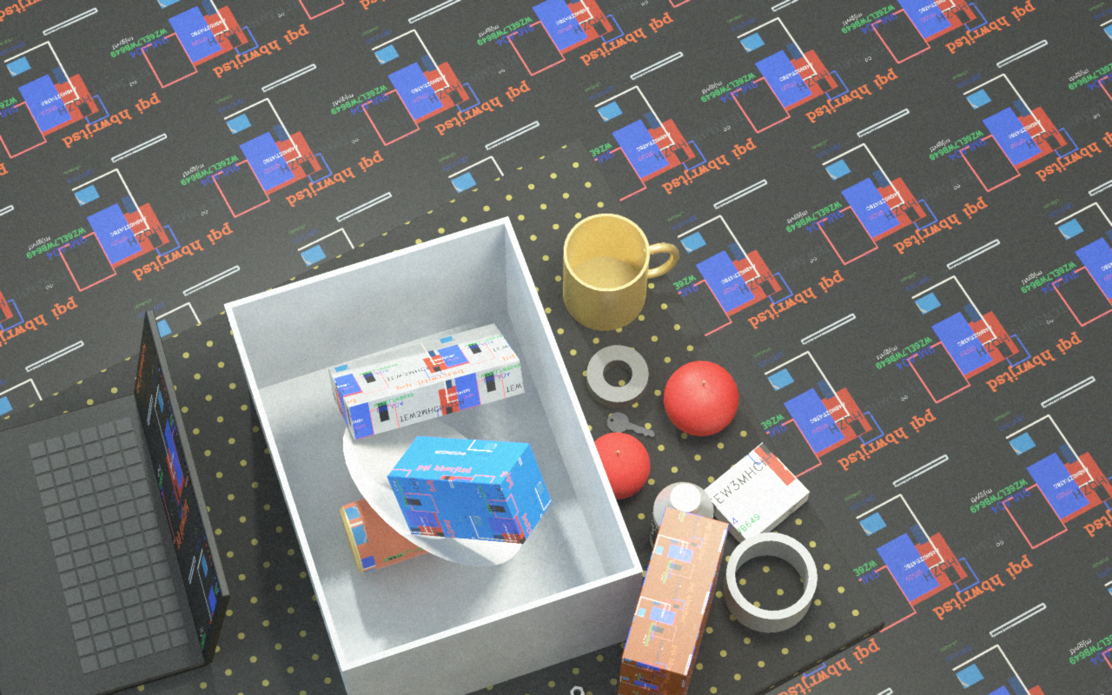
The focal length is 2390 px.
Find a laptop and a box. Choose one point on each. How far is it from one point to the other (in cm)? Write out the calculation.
Laptop: pixel (107, 545), depth ~ 250.8 cm
Box: pixel (673, 605), depth ~ 226.2 cm
Gap across the image ~ 58.4 cm
Depth gap = 250.8 - 226.2 = 24.6 cm
Straight-line distance = sqrt(gap across the image**2 + depth gap**2) = sqrt(58.4**2 + 24.6**2) = 63.4 cm
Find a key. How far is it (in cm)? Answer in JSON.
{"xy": [625, 425], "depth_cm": 257.3}
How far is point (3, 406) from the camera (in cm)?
356.2
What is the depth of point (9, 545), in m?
2.507
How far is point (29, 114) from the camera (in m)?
3.759
